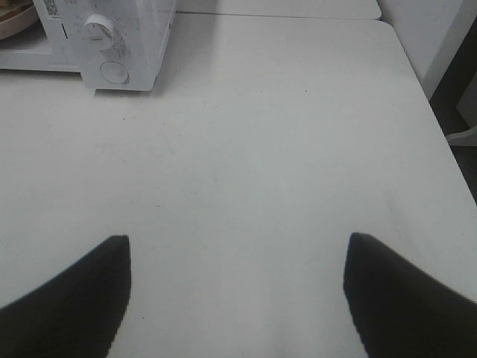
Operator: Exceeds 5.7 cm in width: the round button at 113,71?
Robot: nope
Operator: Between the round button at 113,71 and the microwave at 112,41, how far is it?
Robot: They're about 5.9 cm apart.
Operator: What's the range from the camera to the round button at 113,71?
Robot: The depth is 49.5 cm.
